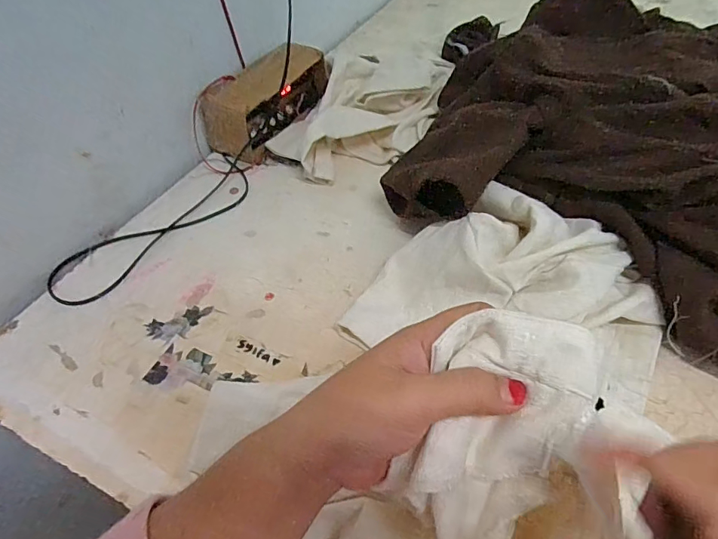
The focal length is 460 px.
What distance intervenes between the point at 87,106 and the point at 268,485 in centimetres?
42.3

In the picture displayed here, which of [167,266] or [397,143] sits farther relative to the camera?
[397,143]

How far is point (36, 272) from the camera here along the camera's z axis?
468 mm

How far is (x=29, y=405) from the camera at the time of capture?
391 mm

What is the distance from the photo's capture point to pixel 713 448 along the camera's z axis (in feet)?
0.534

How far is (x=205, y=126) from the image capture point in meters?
0.593

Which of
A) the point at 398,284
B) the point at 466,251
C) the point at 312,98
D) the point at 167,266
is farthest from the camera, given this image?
the point at 312,98

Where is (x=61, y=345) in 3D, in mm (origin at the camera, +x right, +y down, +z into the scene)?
(-275, 70, 429)

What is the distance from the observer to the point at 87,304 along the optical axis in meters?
0.461

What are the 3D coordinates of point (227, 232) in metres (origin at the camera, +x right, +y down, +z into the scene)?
(-0.147, -0.042, 0.518)

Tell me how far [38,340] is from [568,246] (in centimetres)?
48.1

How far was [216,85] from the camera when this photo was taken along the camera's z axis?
0.581m

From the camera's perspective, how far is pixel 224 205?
55.0cm

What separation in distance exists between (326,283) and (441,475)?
0.281m

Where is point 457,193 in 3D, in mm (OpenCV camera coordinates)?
(86, -66, 406)

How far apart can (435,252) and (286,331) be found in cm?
15.7

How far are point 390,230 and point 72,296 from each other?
33.4cm

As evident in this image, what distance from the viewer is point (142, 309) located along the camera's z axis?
0.450 metres

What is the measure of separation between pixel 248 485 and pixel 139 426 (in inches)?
7.65

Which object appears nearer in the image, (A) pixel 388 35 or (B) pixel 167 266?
(B) pixel 167 266

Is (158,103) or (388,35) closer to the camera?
(158,103)

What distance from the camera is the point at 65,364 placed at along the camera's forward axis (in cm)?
41.5

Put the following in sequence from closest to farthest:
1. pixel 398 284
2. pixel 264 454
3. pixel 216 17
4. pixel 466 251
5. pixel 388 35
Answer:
pixel 264 454, pixel 466 251, pixel 398 284, pixel 216 17, pixel 388 35
